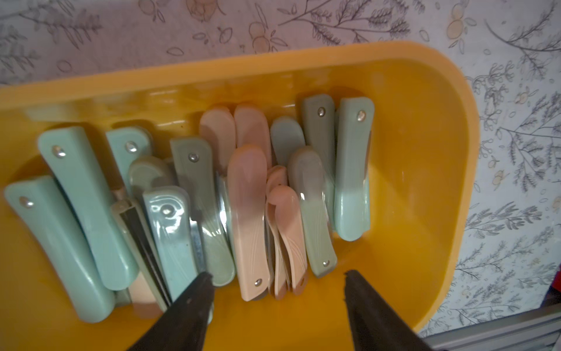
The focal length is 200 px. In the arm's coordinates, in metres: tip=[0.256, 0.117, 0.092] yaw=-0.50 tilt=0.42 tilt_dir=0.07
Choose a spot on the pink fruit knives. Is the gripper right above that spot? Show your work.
Pink fruit knives: pixel (247, 213)
Where the gripper would land: (258, 241)
Offset right in the image: about -0.007 m
Offset up in the image: about 0.020 m
Image right, in the arm's axes = (cos(yaw), sin(yaw)) = (cos(-0.50), sin(-0.50)) = (0.878, -0.479)
Image up, in the arm's axes = (-sin(yaw), cos(yaw)) = (0.479, 0.878)
Move = offset right * image right + offset up * image up = -0.007 * (0.878, -0.479) + 0.020 * (0.479, 0.878) = (0.003, 0.021) m
Target = tip + move = (0.256, 0.117) + (0.003, 0.021) = (0.259, 0.138) m
Distance to move = sqrt(0.003^2 + 0.021^2) = 0.021 m
Lined up (within 0.02 m)? 0.021 >= 0.02, so no
